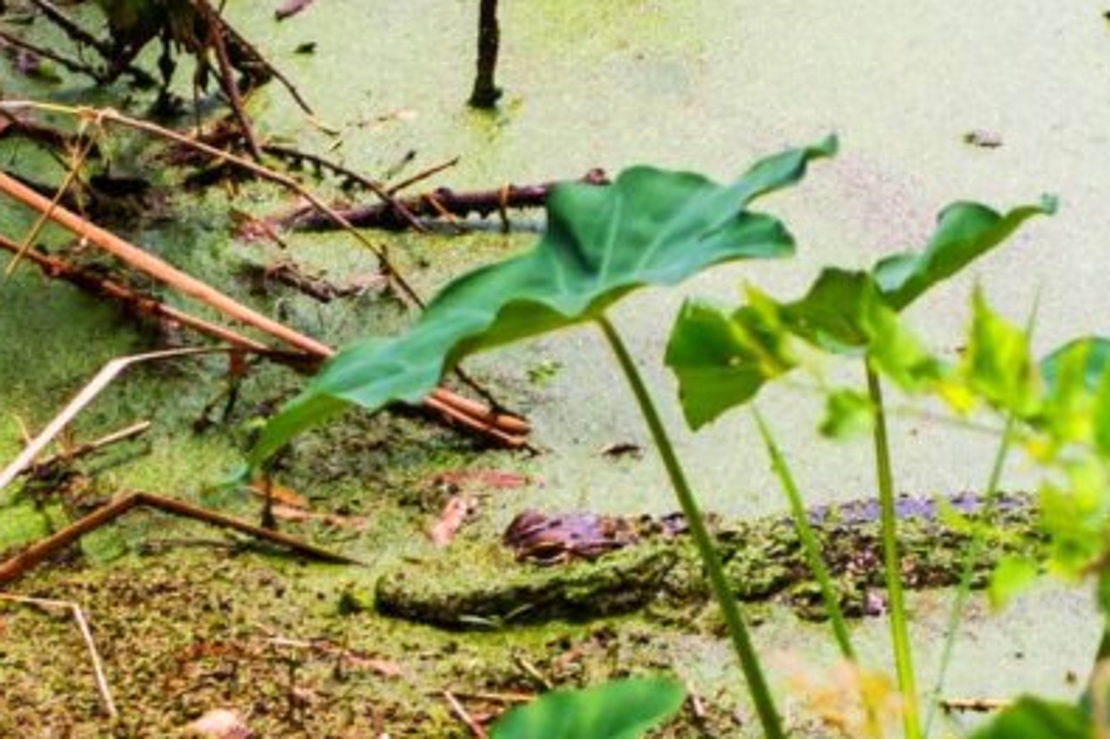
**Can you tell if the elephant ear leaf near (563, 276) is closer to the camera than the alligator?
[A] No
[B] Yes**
B

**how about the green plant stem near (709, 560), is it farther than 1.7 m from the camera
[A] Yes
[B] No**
A

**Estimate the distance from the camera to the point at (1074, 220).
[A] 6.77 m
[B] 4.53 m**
B

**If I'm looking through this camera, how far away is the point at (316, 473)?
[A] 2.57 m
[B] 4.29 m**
B

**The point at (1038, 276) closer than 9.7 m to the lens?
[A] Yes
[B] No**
A

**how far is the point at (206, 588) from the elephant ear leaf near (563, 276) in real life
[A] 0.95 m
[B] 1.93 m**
A

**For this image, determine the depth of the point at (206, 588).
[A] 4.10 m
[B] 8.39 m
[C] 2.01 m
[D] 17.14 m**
A

